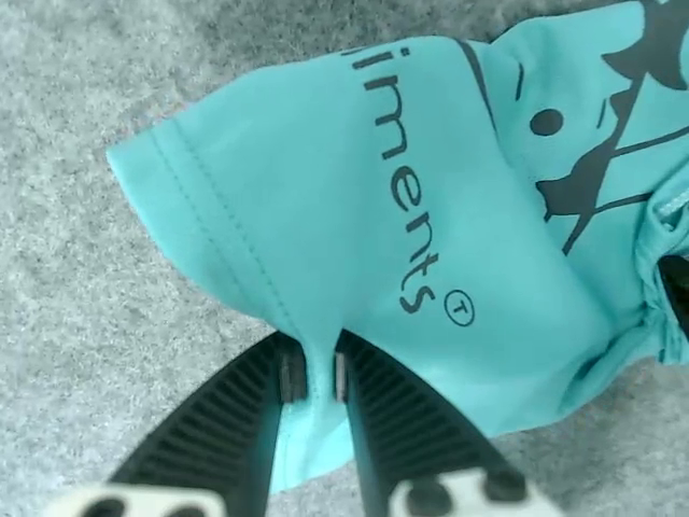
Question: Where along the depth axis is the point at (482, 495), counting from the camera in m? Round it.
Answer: 0.07 m

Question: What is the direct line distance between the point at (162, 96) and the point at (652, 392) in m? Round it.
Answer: 0.25 m

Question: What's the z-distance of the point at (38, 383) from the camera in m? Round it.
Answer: 0.22 m

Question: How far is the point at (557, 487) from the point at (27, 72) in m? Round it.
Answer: 0.30 m

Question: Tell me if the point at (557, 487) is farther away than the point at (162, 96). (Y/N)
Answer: Y

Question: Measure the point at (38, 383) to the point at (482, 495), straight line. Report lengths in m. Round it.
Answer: 0.21 m

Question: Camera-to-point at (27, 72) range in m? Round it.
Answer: 0.16 m

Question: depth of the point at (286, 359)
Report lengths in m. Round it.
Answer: 0.12 m

